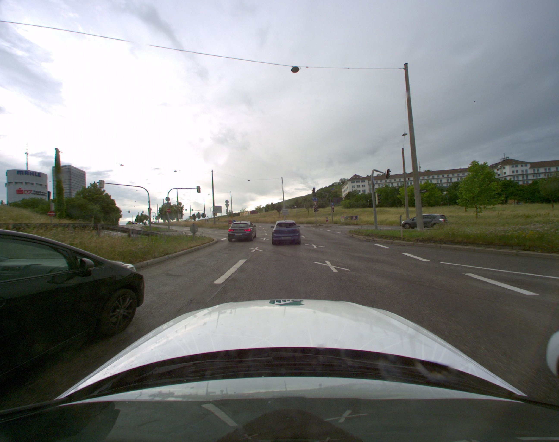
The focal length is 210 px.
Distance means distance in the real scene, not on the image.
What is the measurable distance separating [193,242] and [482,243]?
1452cm

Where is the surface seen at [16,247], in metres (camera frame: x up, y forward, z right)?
(-0.27, 2.00, -2.55)

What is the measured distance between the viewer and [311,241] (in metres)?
13.6

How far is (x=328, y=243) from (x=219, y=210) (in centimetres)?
3575

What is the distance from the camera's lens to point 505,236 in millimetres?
8752

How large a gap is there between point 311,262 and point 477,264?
5.23m

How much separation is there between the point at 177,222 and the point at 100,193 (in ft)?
62.1

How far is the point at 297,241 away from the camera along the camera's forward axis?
12015 millimetres

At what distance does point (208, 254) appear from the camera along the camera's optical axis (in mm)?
9813

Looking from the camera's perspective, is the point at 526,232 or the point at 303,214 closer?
the point at 526,232

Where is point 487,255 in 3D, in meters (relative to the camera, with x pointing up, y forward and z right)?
(-1.32, 7.79, 7.61)

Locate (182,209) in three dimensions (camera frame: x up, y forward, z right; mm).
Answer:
(3633, 77988, -37580)

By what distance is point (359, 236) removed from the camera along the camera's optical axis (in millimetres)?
14323

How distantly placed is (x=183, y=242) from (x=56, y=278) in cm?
1091

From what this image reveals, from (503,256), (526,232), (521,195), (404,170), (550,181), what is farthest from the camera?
(521,195)

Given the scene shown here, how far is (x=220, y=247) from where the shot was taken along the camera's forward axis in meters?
12.1

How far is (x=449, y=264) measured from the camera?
21.7 feet

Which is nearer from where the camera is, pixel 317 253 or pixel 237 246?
pixel 317 253

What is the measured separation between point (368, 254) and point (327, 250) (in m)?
2.00

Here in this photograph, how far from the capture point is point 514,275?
5451 mm

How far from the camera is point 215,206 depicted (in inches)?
1727

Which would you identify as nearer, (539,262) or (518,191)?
(539,262)

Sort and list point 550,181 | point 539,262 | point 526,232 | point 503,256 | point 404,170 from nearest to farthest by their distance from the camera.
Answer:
point 539,262 < point 503,256 < point 526,232 < point 404,170 < point 550,181
